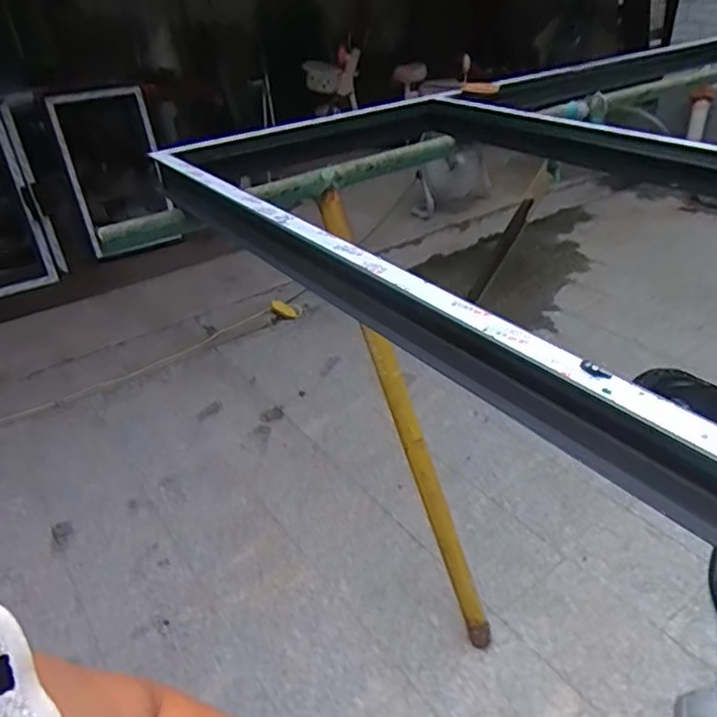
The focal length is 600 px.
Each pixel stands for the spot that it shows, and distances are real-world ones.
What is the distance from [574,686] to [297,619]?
73.0 centimetres

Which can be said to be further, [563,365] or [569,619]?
[569,619]

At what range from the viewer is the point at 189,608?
1.74 m

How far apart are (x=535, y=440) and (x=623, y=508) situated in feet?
1.20

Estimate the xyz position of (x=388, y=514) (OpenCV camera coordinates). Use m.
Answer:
(0.095, 0.499, 1.932)

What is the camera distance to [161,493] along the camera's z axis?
2.11 meters

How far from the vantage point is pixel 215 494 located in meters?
2.06

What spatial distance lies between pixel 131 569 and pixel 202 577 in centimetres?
22.0

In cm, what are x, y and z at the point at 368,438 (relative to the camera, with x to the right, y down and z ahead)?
(3.6, 29.1, 218.5)

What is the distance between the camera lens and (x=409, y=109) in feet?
5.22

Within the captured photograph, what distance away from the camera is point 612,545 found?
1791mm

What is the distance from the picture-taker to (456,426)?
7.400 ft

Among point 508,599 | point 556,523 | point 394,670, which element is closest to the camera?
point 394,670

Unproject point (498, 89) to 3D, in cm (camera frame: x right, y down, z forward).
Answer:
(39.6, -75.9, 170.2)

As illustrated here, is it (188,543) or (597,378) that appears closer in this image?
(597,378)

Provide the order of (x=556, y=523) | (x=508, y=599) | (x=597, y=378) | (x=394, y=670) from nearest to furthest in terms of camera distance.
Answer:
(x=597, y=378), (x=394, y=670), (x=508, y=599), (x=556, y=523)

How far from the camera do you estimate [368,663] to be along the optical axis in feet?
5.07

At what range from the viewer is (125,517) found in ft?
6.71

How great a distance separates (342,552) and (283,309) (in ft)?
4.62

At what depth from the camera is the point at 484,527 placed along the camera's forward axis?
1884 mm

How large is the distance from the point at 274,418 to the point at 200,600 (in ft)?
2.58

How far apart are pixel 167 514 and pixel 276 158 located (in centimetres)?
120.4

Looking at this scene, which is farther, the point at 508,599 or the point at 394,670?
the point at 508,599
